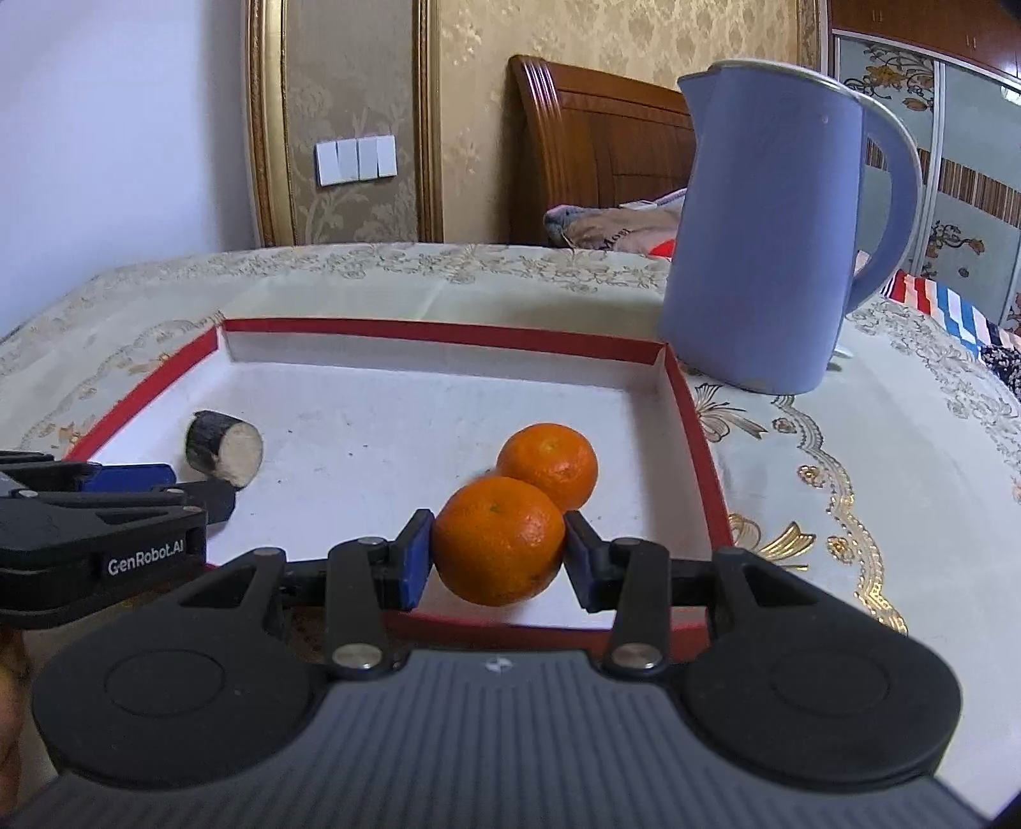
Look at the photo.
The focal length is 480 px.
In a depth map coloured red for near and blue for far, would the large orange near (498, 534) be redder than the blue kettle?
Yes

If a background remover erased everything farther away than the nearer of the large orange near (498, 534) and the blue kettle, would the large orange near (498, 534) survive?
Yes

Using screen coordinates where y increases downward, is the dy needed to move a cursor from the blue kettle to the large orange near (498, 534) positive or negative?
Positive

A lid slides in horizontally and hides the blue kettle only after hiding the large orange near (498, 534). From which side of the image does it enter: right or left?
Left

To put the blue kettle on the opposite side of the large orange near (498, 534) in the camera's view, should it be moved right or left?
Left

